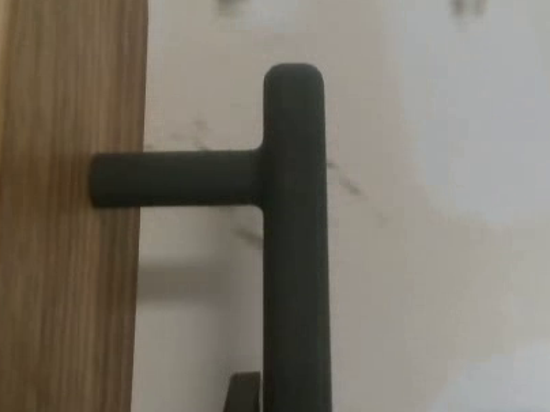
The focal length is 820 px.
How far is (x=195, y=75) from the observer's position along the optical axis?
27.6cm

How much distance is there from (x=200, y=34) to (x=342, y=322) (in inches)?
4.31

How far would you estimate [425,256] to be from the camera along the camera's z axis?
252 mm

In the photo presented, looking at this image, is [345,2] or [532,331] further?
[345,2]

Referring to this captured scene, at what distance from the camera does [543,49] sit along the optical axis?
0.275 meters

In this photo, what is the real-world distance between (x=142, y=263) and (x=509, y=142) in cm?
12.2

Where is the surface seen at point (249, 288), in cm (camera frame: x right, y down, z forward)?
(-0.8, 2.5, 25.1)

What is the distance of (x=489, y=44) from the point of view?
10.88 inches

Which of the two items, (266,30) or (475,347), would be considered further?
(266,30)

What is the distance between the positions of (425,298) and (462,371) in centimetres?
2.4

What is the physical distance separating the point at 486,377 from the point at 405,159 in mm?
73

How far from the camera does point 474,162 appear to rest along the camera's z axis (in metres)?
0.262

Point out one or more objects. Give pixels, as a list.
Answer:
- handle bar (297, 278)

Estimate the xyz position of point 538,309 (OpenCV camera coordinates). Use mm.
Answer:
(79, 31, 244)

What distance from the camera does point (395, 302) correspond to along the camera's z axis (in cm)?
24.7

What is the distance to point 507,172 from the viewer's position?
26.0 cm

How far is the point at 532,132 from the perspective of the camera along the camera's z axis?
0.868 ft
